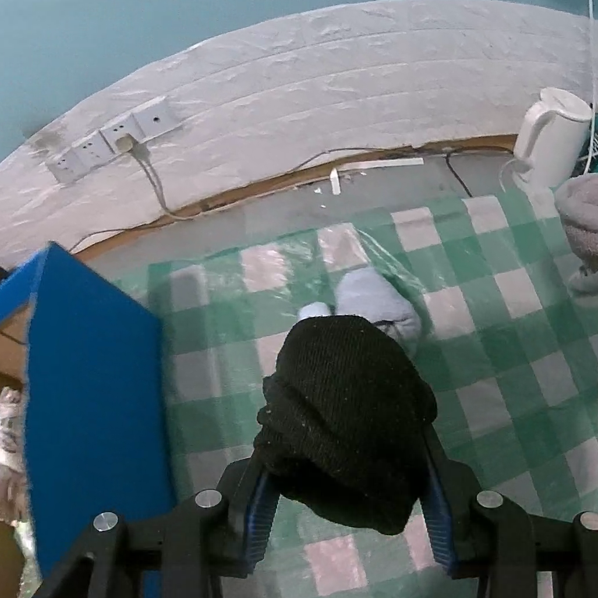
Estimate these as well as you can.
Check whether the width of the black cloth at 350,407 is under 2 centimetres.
No.
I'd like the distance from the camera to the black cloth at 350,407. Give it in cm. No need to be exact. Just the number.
8
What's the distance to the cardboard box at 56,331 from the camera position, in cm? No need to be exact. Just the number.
13
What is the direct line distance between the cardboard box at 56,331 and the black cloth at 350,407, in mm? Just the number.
153
